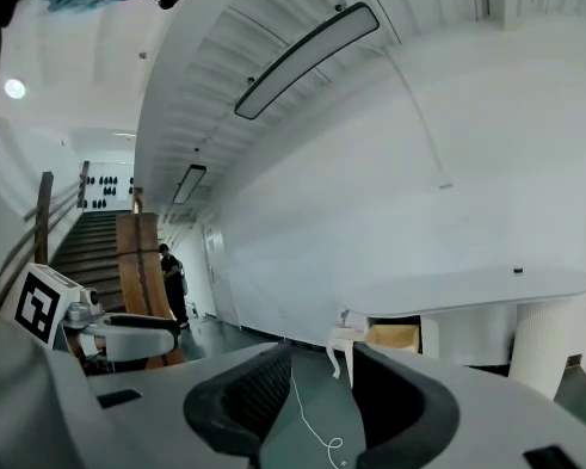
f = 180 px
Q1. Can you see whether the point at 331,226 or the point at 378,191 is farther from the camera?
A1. The point at 331,226.

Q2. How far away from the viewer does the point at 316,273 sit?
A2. About 1.60 m.

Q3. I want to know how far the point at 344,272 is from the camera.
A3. About 1.39 m.

